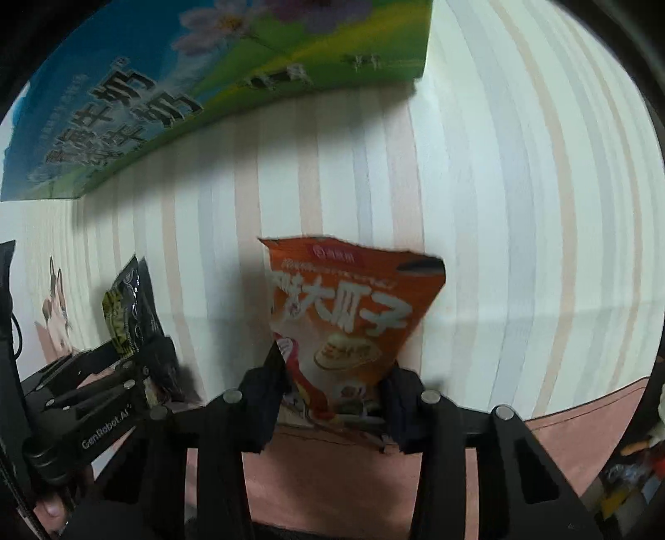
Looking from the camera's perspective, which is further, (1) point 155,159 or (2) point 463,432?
(1) point 155,159

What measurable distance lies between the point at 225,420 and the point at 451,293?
95mm

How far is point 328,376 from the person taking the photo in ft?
0.281

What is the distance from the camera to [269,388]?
3.25 inches

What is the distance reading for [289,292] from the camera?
3.25 inches

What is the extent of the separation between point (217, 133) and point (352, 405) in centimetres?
14.2

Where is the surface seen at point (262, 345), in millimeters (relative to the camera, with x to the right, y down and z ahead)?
(-35, 32, 122)

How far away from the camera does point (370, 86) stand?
9.1 centimetres

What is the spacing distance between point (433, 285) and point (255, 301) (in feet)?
0.268

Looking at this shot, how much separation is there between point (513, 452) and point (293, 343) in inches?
3.15

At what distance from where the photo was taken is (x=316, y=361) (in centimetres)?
8.5

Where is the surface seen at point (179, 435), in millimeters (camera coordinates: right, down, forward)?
(-47, 47, 58)

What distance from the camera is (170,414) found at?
62mm

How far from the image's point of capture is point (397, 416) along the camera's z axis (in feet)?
0.234

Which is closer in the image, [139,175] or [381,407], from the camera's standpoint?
[381,407]

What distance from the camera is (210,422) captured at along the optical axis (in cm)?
6.0
